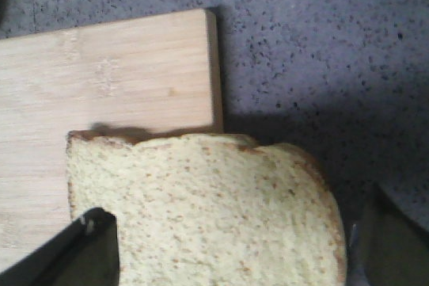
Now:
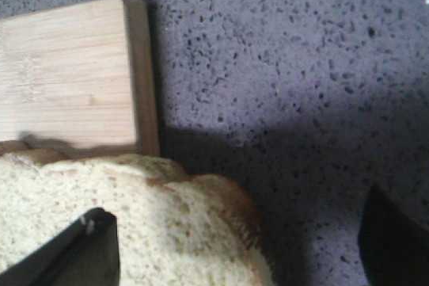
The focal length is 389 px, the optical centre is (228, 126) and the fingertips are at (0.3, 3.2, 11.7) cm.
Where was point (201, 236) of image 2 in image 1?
[286, 186]
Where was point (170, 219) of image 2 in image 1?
[259, 176]
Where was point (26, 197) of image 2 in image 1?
[115, 173]
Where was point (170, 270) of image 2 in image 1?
[257, 217]
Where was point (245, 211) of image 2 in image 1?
[317, 166]
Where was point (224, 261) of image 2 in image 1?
[305, 204]
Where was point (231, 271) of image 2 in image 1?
[311, 210]
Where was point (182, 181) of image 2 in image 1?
[267, 145]
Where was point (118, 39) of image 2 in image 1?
[199, 42]
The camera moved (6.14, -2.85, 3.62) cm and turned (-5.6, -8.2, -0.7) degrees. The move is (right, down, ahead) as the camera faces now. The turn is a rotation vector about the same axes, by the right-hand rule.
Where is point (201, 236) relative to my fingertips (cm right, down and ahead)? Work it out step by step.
Same point in image 1: (286, 186)
Lens distortion: small
Without the rotation = (286, 186) rotated by (5.6, 8.2, 0.7) degrees = (343, 150)
Parallax in x = 343 - 201 = 142 px
Pixels from centre = 343 - 228 = 115 px
Depth = (focal length × move right - pixels from centre × move ahead) / parallax = (389 × 6.14 - 115 × 3.62) / 142 = (2388.46 - 416.3) / 142 = 1972.16 / 142 = 13.9 cm
Right of the camera = (x - centre x) × depth / focal length = (201 - 228) × 13.9 / 389 = -1.0 cm
Down from the camera = (y - centre y) × depth / focal length = (236 - 126) × 13.9 / 389 = 3.9 cm
From the fingertips = (right, down, depth) - fingertips = (-1.0, 3.9, 13.9) - (0.3, 3.2, 11.7) = (-1.3, 0.7, 2.2) cm
Would the fingertips close on that exact spot? no
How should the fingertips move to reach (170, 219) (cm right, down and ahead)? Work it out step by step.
Same point in image 1: (259, 176)
Lens distortion: small
Without the rotation = (259, 176) rotated by (5.6, 8.2, 0.7) degrees = (315, 139)
Parallax in x = 315 - 170 = 145 px
Pixels from centre = 315 - 228 = 87 px
Depth = (focal length × move right - pixels from centre × move ahead) / parallax = (389 × 6.14 - 87 × 3.62) / 145 = (2388.46 - 314.94) / 145 = 2073.52 / 145 = 14.3 cm
Right of the camera = (x - centre x) × depth / focal length = (170 - 228) × 14.3 / 389 = -2.1 cm
Down from the camera = (y - centre y) × depth / focal length = (219 - 126) × 14.3 / 389 = 3.4 cm
From the fingertips = (right, down, depth) - fingertips = (-2.1, 3.4, 14.3) - (0.3, 3.2, 11.7) = (-2.4, 0.2, 2.6) cm
Would the fingertips close on that exact spot? no
